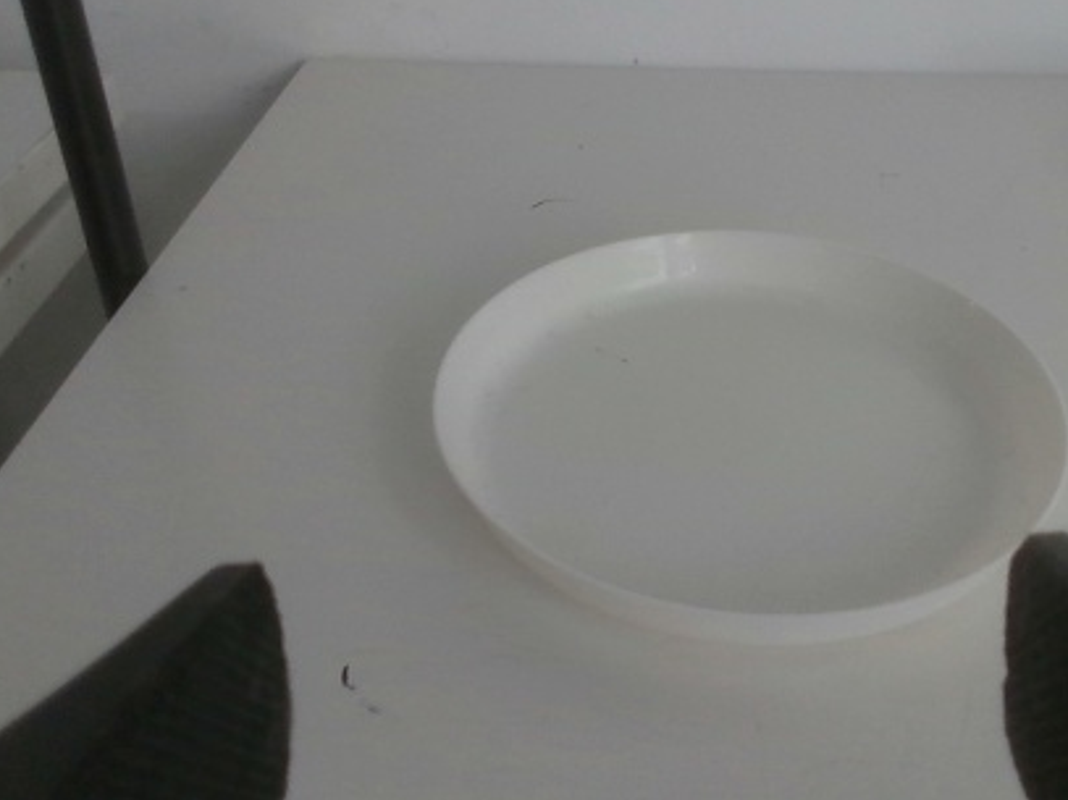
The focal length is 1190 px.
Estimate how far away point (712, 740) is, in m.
0.287
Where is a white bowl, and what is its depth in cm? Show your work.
Position in the image: (749, 431)
Edges: (436, 438), (1066, 438)
Size in pixels = 1066 - 436 = 630 px
Physical size ≈ 18.8 cm
Distance from the camera = focal length * physical size / size in pixels = 1190 * 18.8 / 630 = 35.5 cm
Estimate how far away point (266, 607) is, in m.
0.112
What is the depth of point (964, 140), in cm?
57.1
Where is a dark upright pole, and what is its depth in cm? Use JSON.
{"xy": [66, 82], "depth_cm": 42.7}
